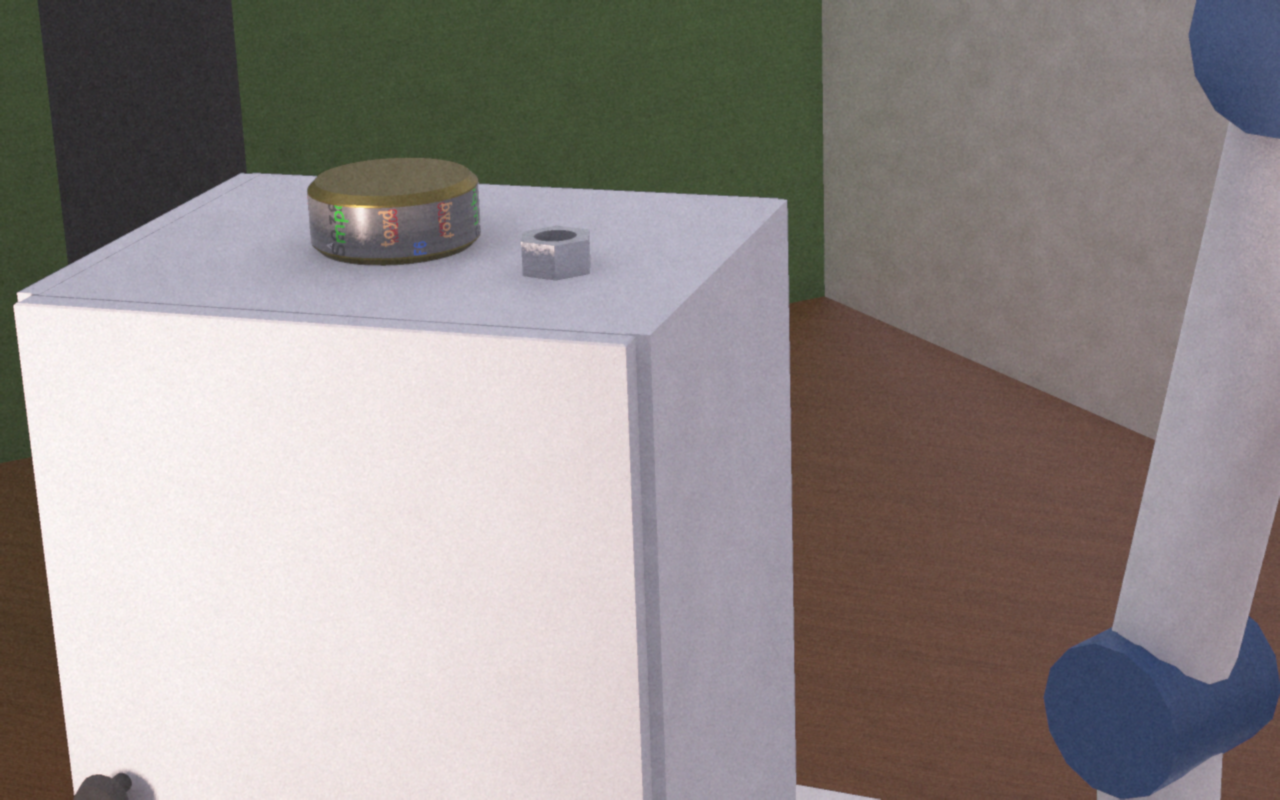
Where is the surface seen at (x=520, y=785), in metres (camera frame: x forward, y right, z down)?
(1.158, -0.056, 0.182)

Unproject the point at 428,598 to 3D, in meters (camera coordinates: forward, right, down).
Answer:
(1.140, -0.098, 0.092)

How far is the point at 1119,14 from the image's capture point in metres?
4.54

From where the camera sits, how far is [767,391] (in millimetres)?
1277

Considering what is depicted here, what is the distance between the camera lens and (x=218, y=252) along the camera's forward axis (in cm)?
123.0

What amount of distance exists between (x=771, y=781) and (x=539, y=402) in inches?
13.79

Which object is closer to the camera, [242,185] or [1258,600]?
[242,185]

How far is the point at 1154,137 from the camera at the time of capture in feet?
14.84

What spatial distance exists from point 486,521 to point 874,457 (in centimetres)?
357.2

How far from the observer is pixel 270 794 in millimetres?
1206

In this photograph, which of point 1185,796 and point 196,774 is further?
point 1185,796

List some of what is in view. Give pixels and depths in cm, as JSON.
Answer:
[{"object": "nut", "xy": [555, 252], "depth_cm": 115.8}]

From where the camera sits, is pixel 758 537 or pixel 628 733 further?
pixel 758 537

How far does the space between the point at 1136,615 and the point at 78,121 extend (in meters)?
2.77

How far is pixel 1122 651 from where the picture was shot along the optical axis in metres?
1.39

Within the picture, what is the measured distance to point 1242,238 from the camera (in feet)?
4.18

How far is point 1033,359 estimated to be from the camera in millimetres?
4982

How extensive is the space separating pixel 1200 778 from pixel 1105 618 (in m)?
2.55
